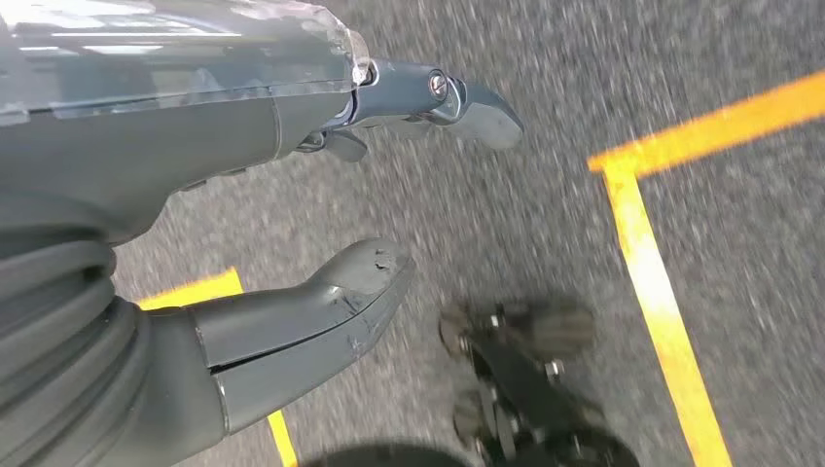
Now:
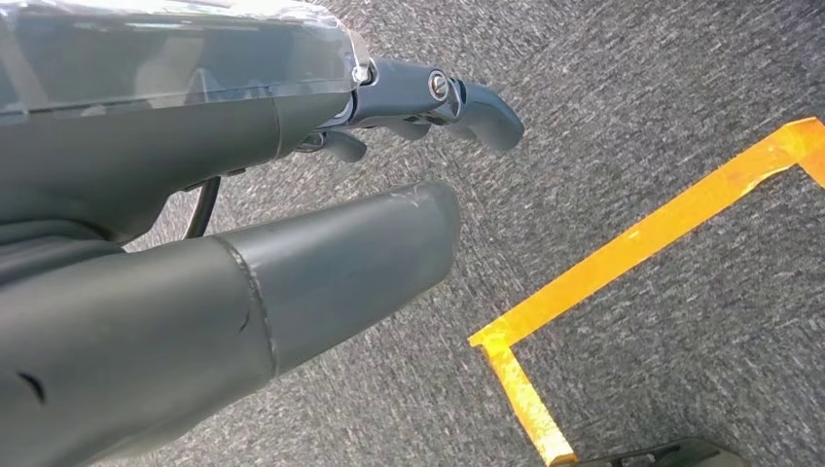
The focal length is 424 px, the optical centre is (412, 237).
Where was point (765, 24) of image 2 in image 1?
out of view
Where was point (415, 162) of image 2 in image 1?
out of view
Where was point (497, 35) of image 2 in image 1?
out of view
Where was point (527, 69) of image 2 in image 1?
out of view
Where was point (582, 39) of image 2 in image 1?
out of view
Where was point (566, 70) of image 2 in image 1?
out of view
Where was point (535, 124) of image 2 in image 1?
out of view
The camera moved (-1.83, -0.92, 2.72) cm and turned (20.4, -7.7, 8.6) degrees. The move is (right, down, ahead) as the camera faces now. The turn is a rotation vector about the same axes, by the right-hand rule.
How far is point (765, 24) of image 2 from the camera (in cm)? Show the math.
Same point in image 1: out of view, so can't triangulate
Depth by eye ≈ 33.7 cm
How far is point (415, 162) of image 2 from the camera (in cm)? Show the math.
Same point in image 1: out of view, so can't triangulate
Depth by eye ≈ 48.2 cm
